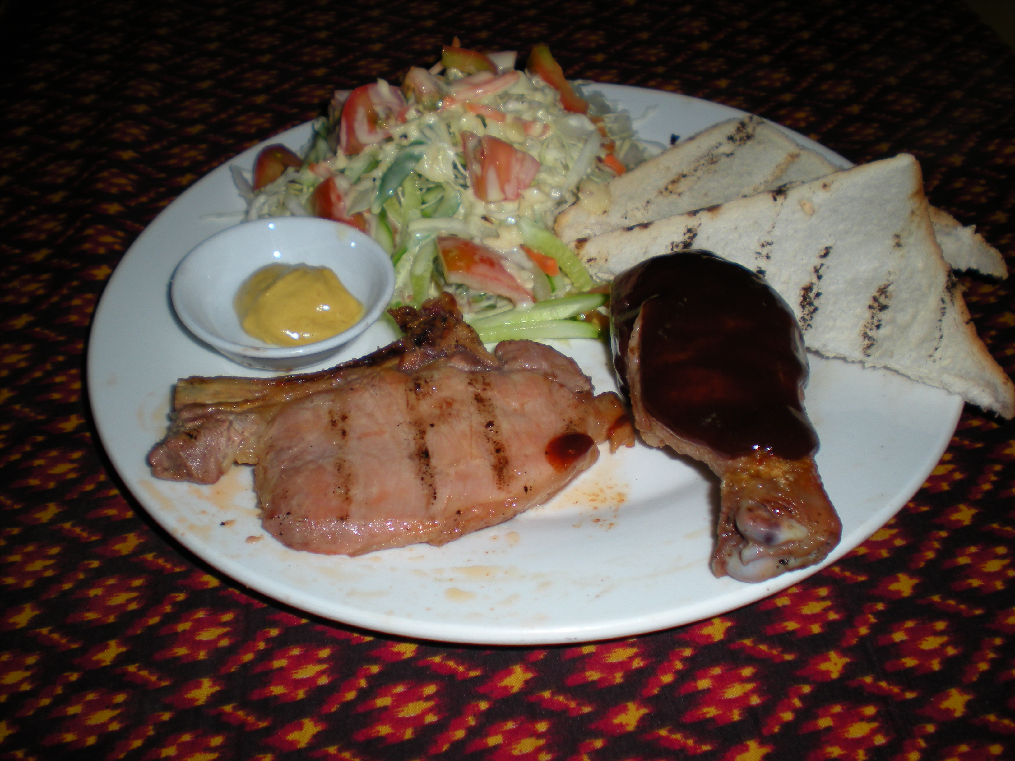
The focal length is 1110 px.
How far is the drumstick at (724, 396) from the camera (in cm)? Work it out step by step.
Edges: (675, 253), (784, 572)
True span ~ 9.6 cm
Span in pixels = sqrt((784 - 675)**2 + (572 - 253)**2) = 337 px
Distance = focal length * true span / span in pixels = 1110 * 9.6 / 337 = 31.6 cm
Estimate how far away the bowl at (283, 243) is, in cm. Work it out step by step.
Edges: (171, 292), (393, 292)
True span ~ 7.4 cm
Span in pixels = 393 - 171 = 222 px
Distance = focal length * true span / span in pixels = 1110 * 7.4 / 222 = 37.0 cm
